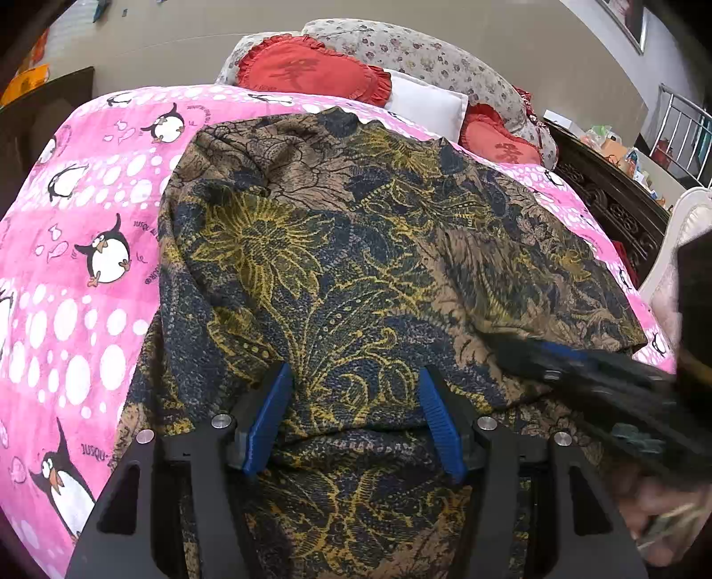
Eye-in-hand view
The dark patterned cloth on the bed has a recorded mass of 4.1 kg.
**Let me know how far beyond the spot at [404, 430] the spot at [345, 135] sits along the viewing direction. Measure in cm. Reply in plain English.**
The gap is 10.8 centimeters.

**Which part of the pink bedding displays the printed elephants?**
The animals printed on the pink bedding are penguins, not elephants.

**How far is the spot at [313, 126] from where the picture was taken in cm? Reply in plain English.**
It's about 20.4 centimeters away.

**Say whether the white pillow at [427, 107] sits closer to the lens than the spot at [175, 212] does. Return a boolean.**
False

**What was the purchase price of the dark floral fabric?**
The photo cannot show that.

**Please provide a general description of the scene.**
The view shows a bed in a room, with a patterned cloth spread over it and pillows resting at the far end. Black gripper fingers with blue parts extend into the foreground near the cloth. Various items rest on a dark wooden surface to the right, near a metal railing.

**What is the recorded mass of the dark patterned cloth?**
The recorded mass of the dark patterned cloth is 4.1 kg.

